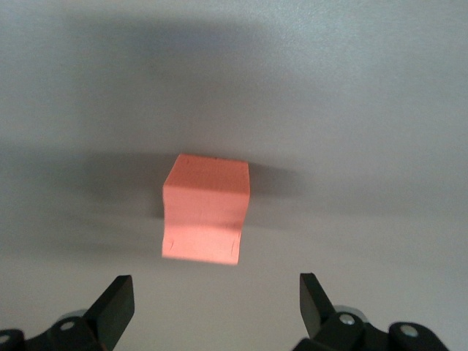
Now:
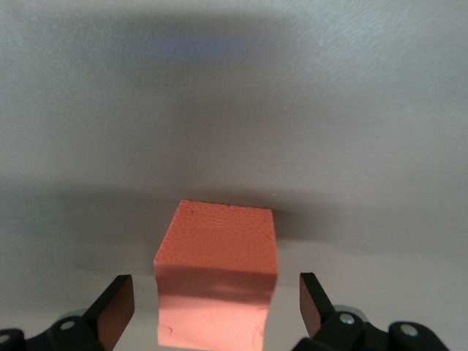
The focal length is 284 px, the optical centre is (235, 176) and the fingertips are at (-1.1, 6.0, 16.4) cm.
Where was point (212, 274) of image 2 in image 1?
[203, 198]
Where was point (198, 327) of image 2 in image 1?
[192, 240]
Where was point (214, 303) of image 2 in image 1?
[204, 222]
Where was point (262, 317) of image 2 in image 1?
[238, 233]
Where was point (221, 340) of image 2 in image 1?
[208, 252]
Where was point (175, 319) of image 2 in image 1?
[175, 235]
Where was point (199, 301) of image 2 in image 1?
[193, 220]
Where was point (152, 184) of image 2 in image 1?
[157, 143]
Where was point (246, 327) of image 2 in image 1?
[227, 240]
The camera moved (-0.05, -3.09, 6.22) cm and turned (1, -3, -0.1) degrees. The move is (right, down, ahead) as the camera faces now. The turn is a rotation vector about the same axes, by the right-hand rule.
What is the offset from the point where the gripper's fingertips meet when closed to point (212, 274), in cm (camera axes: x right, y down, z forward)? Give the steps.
Match in image 1: (203, 198)
Lens distortion: small
With the camera's turn undone = (203, 198) rotated by (-1, 3, 0.1) degrees = (218, 203)
Parallax in y = 203 - 274 = -71 px
Pixels from centre = 203 - 176 = 27 px
Depth = (focal length · move down - pixels from centre · move ahead) / parallax = (284 · (-3.09) - 27 · 6.22) / (-71) = (-877.56 - 167.94) / (-71) = -1045.5 / (-71) = 14.7 cm
Right of the camera = (x - centre x) · depth / focal length = (212 - 235) · 14.7 / 284 = -1.2 cm
Down from the camera = (y - centre y) · depth / focal length = (274 - 176) · 14.7 / 284 = 5.1 cm
Offset = (right, down, depth) - fingertips = (-1.2, 5.1, 14.7) - (-1.1, 6.0, 16.4) = (-0.1, -0.9, -1.7) cm
Between the fingers? maybe
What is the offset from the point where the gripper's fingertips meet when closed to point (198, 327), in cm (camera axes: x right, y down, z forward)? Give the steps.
Match in image 1: (192, 240)
Lens distortion: small
With the camera's turn undone = (192, 240) rotated by (-1, 3, 0.1) degrees = (207, 245)
Parallax in y = 245 - 327 = -82 px
Pixels from centre = 245 - 176 = 69 px
Depth = (focal length · move down - pixels from centre · move ahead) / parallax = (284 · (-3.09) - 69 · 6.22) / (-82) = (-877.56 - 429.18) / (-82) = -1306.74 / (-82) = 15.9 cm
Right of the camera = (x - centre x) · depth / focal length = (198 - 235) · 15.9 / 284 = -2.1 cm
Down from the camera = (y - centre y) · depth / focal length = (327 - 176) · 15.9 / 284 = 8.5 cm
Offset = (right, down, depth) - fingertips = (-2.1, 8.5, 15.9) - (-1.1, 6.0, 16.4) = (-1.0, 2.5, -0.5) cm
Between the fingers? no
